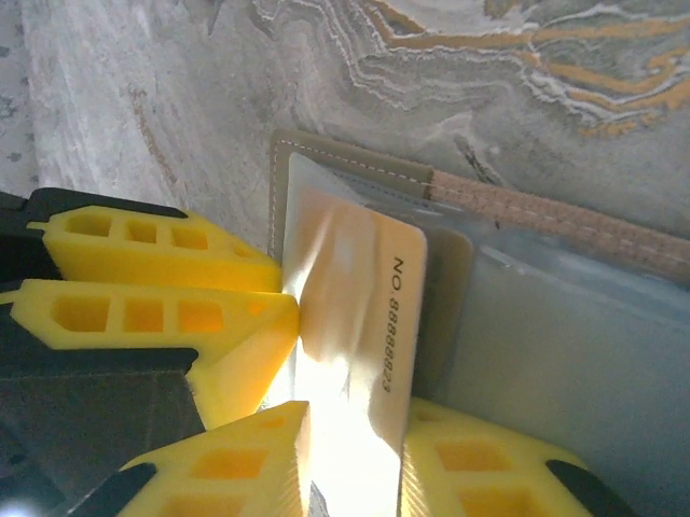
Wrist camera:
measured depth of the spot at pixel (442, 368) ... 89 mm
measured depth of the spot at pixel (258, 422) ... 79 mm
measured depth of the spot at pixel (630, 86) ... 62 mm
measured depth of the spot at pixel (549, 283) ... 73 mm
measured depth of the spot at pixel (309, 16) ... 110 mm
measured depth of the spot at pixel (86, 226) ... 113 mm
